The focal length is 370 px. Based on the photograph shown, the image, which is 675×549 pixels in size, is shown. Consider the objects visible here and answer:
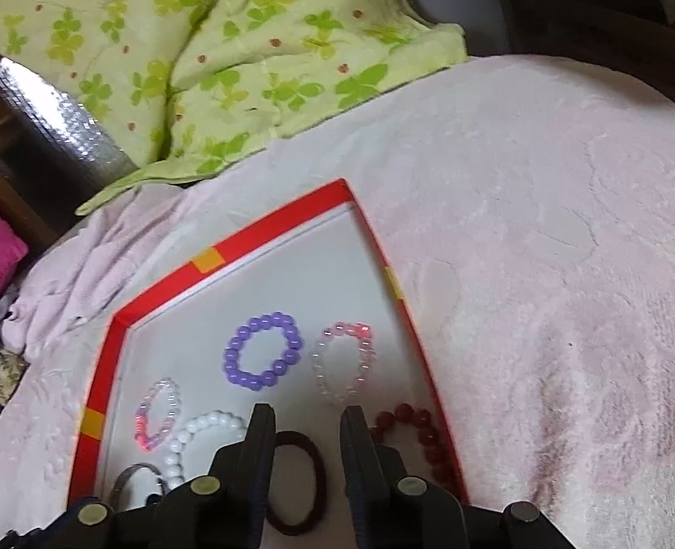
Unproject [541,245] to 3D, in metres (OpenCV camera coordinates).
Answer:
(0.128, -0.021, 0.209)

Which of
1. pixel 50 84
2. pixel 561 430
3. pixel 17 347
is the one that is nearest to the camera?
pixel 561 430

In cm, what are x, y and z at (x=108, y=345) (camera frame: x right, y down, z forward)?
(-21.8, 6.3, 30.3)

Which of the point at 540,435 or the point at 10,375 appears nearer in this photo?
the point at 540,435

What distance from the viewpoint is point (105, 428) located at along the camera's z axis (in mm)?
250

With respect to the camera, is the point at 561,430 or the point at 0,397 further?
the point at 0,397

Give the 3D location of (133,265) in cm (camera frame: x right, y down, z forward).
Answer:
(-29.9, -1.9, 49.2)

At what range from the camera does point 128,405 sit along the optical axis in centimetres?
26.2

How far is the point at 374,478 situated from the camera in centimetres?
7.7

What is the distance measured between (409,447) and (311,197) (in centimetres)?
20.3

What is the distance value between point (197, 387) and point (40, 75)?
942 millimetres

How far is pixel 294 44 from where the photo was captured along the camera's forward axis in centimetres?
59.4

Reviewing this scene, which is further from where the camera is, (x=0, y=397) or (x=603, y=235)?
(x=0, y=397)

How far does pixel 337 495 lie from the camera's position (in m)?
0.151

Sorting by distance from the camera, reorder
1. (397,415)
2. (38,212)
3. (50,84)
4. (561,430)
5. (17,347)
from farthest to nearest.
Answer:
1. (38,212)
2. (50,84)
3. (17,347)
4. (397,415)
5. (561,430)

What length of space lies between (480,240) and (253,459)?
0.200 m

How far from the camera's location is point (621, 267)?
173 mm

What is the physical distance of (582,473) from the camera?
4.52 inches

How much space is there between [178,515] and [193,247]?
0.400 meters

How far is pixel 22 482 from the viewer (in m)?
0.265

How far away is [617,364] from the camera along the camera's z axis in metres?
0.142

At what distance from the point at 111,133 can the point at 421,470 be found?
35.44 inches

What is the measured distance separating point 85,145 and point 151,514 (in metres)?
1.070
